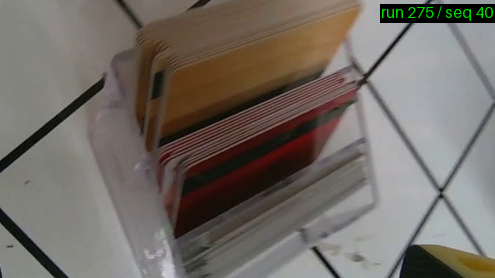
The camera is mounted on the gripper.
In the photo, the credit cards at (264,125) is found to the right of the gripper.
